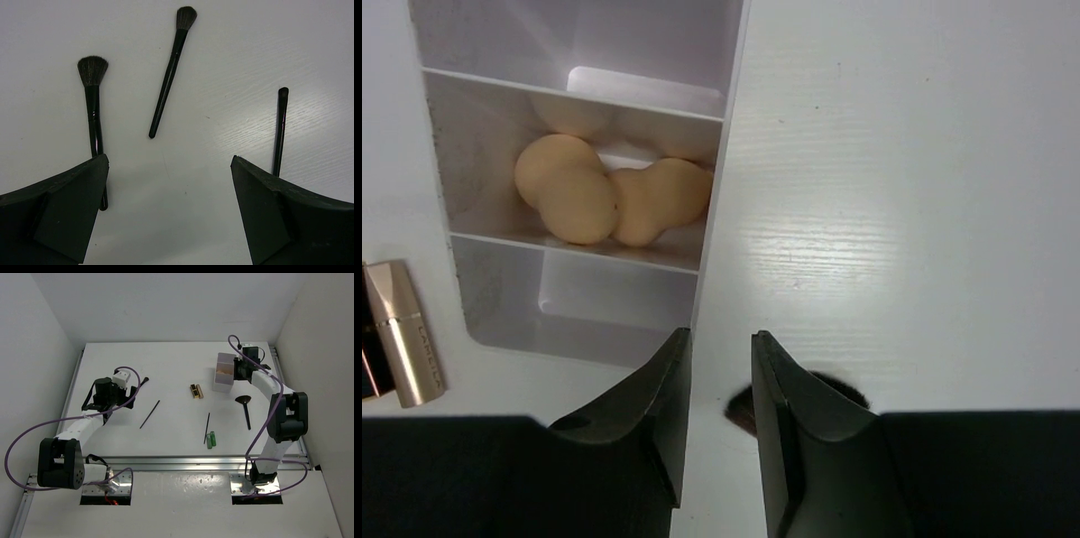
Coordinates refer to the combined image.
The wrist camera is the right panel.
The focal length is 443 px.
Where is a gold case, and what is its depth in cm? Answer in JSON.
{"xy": [407, 330], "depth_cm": 23.4}
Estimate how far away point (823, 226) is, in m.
0.248
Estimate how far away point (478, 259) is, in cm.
17.6
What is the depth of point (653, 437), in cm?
7.0
